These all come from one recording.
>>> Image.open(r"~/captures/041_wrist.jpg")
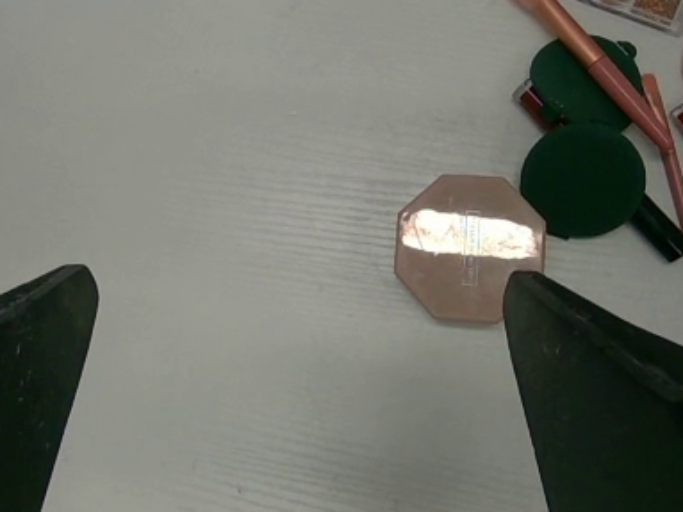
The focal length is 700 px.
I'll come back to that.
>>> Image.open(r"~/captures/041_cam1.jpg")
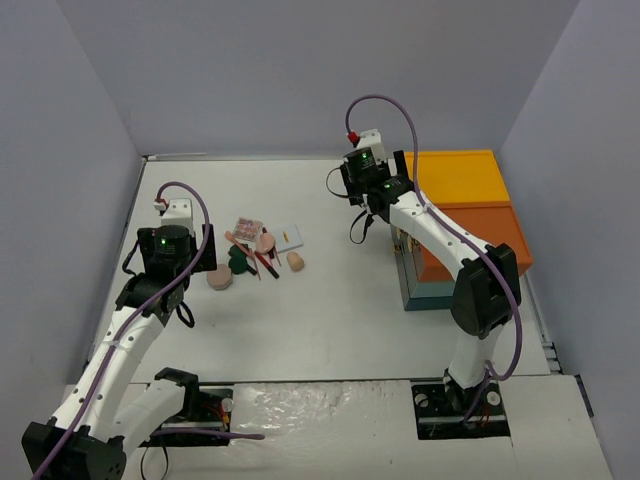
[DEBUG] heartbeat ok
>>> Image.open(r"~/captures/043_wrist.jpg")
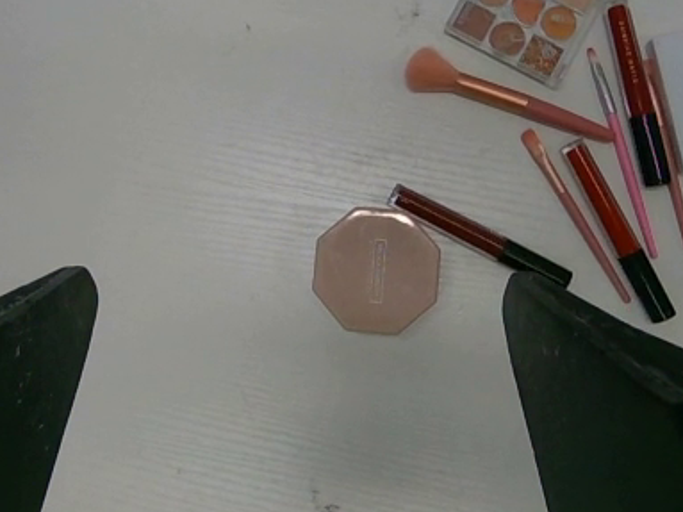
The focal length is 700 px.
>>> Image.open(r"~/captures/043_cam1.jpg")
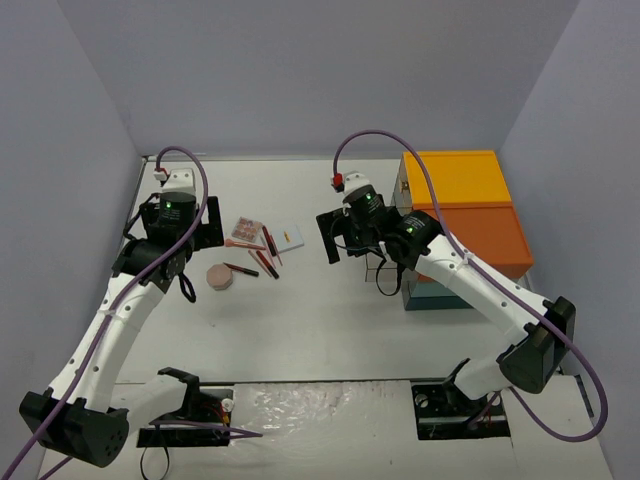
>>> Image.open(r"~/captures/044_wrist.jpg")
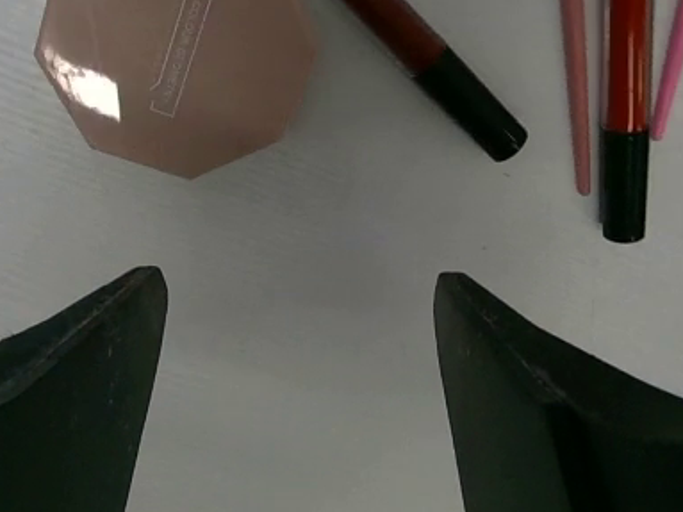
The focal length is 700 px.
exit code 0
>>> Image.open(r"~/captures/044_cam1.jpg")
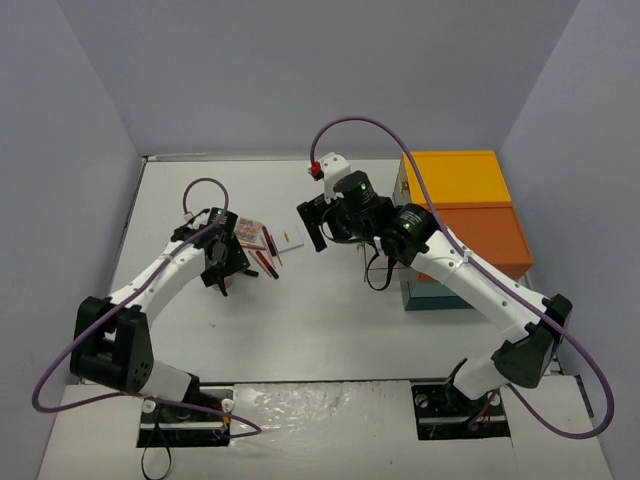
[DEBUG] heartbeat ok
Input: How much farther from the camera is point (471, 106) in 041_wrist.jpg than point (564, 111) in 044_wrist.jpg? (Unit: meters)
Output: 0.120
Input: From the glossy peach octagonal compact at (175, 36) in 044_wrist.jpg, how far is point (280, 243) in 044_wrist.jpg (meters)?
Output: 0.080
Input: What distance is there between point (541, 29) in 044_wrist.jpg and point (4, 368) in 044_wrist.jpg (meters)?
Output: 0.168
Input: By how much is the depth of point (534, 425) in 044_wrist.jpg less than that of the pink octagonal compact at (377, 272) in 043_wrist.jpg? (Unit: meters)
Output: 0.271
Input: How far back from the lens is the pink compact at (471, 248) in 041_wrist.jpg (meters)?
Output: 0.298
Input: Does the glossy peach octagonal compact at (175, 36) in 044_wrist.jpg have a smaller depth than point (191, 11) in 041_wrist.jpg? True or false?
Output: true
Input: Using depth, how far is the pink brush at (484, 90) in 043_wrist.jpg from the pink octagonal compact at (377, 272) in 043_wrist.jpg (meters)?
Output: 0.116
